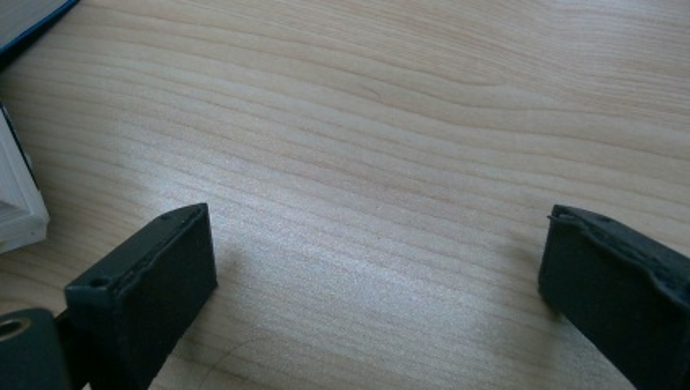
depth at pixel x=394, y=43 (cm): 13.4
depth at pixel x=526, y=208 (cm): 10.6
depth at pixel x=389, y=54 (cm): 13.2
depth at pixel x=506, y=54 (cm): 13.1
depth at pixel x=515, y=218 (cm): 10.5
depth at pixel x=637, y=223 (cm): 10.4
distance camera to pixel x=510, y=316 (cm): 9.4
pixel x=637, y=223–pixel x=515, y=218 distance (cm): 3.6
